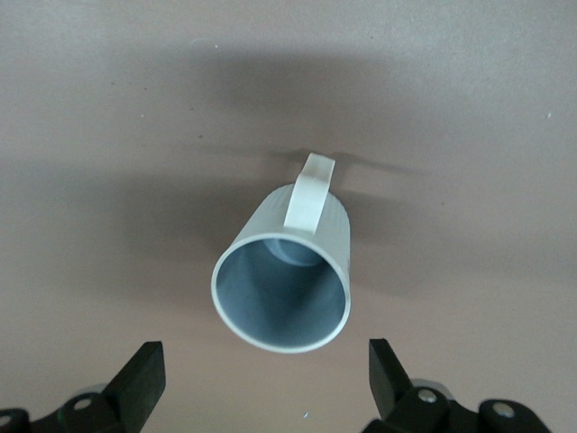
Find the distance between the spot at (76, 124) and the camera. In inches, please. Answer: 11.4in, roughly.
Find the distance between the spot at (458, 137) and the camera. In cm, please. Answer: Somewhere near 24.0cm.
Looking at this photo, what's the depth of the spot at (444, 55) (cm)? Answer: The camera is 22.1cm from the spot at (444, 55).
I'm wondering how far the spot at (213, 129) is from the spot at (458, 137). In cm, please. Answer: That's roughly 17.9cm.
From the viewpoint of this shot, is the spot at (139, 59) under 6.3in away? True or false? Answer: false
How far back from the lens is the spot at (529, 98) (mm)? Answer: Roughly 223mm.
